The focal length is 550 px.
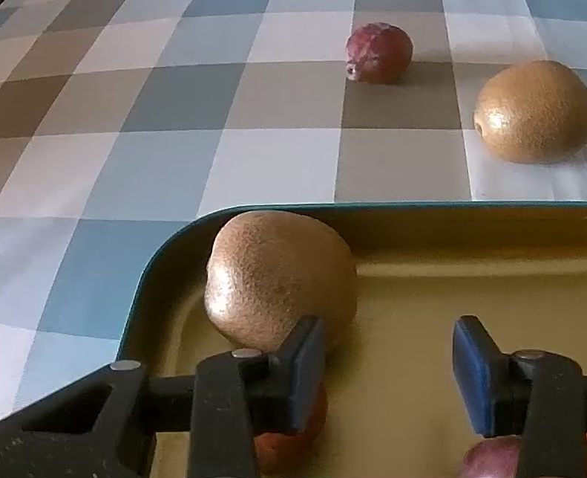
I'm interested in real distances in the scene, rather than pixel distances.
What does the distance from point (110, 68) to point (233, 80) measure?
9.7cm

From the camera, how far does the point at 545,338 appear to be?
19.5 centimetres

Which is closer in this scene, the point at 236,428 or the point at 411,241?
the point at 236,428

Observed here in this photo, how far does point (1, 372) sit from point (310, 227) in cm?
15.3

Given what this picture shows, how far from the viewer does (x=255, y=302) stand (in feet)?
0.596

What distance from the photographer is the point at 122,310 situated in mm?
231

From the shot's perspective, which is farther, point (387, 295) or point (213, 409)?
point (387, 295)

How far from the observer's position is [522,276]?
0.696ft

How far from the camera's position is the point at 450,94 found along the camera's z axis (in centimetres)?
29.6

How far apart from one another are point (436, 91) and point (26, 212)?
23.9 cm

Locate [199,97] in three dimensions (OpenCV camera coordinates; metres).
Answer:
(-0.057, -0.082, 0.317)

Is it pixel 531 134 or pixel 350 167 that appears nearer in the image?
pixel 531 134

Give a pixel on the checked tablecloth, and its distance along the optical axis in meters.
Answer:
(89,87), 0.341 meters

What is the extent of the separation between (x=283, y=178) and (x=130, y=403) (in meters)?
0.190

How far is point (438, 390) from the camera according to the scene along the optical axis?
0.191 meters

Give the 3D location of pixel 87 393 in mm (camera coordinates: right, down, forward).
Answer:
(-38, 28, 93)

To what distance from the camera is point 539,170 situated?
25.3cm

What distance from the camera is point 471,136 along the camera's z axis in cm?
27.2
